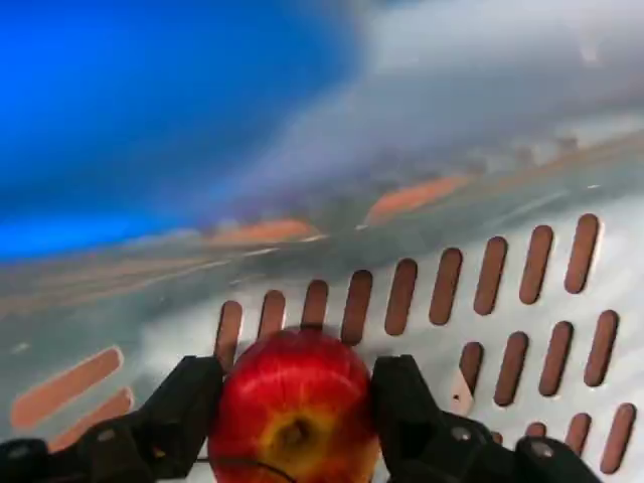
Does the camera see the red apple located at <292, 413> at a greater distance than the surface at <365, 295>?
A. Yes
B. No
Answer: B
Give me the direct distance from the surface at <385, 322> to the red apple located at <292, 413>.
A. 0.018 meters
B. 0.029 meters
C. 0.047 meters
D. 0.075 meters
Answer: D
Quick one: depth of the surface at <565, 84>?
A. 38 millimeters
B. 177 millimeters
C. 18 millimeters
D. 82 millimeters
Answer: B
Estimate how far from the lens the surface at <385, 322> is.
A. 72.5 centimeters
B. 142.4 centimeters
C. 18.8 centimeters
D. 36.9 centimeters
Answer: C
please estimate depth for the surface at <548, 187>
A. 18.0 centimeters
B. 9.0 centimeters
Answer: A
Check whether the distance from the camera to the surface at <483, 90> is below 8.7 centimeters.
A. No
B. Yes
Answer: A
